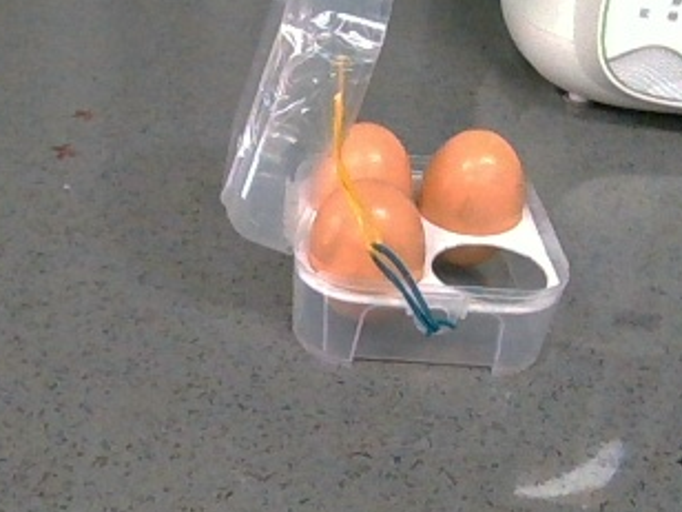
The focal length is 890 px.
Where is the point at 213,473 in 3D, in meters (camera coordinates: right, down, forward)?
(-0.040, 0.068, 0.273)

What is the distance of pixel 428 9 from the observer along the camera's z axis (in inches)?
29.21

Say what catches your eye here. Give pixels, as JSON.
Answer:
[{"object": "small clear plastic four-cell box", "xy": [430, 333]}]

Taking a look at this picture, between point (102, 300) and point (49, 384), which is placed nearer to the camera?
point (49, 384)

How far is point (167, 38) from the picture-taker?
0.624 m

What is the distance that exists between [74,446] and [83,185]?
18.0cm

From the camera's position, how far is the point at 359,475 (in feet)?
0.918

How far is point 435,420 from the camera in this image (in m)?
0.307

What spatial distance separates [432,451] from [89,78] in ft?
1.159

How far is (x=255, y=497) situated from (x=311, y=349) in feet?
0.247

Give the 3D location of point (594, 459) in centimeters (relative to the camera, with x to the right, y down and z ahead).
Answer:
(8.3, 6.7, 30.0)

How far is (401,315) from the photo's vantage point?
0.312m

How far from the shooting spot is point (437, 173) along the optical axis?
0.357 metres

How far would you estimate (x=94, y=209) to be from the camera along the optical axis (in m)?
0.402

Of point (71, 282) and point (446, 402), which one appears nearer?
point (446, 402)

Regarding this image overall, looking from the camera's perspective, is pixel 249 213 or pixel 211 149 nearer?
pixel 249 213

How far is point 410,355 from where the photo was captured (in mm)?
327

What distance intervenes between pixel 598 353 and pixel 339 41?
0.160 meters
